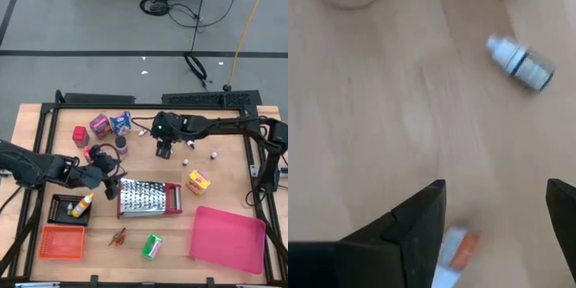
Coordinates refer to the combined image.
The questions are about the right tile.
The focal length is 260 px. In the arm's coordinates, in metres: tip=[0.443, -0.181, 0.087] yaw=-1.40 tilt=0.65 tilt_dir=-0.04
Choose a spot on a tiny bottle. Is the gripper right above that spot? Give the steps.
Tiny bottle: pixel (453, 255)
Spot straight below the gripper: (472, 199)
Error right in the image ≈ -0.012 m
Error up in the image ≈ -0.034 m
Image right, in the arm's axes = (cos(yaw), sin(yaw)) = (cos(-1.40), sin(-1.40)) = (0.170, -0.985)
Image up, in the arm's axes = (-sin(yaw), cos(yaw)) = (0.985, 0.170)
Move = error right × image right + error up × image up = -0.012 × (0.170, -0.985) + (-0.034) × (0.985, 0.170) = (-0.036, 0.006) m
Goal = tip + move = (0.443, -0.181) + (-0.036, 0.006) = (0.407, -0.175) m
Distance to move = √((-0.036)² + 0.006²) = 0.036 m
Lined up (within 0.02 m)? 0.036 ≥ 0.02, so no
